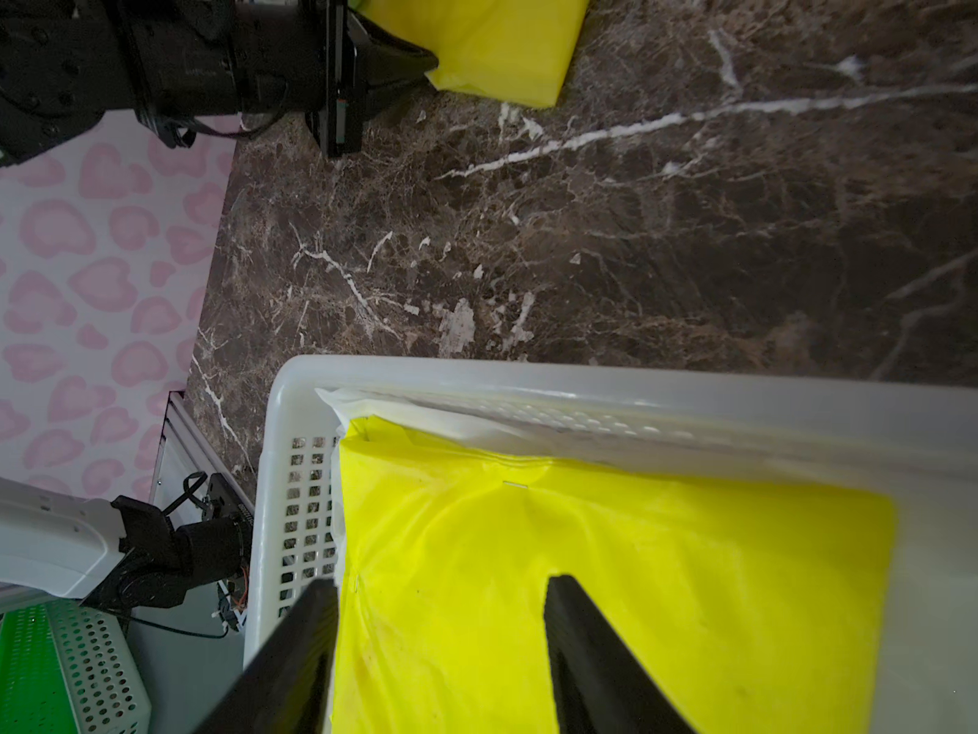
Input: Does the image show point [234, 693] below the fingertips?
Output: Yes.
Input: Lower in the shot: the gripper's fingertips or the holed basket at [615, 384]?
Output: The gripper's fingertips.
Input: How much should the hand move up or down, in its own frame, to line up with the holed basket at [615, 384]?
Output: Up: 0.026 m.
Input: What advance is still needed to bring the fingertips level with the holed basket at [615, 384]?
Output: 0.051 m.
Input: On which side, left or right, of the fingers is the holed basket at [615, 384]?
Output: Right.
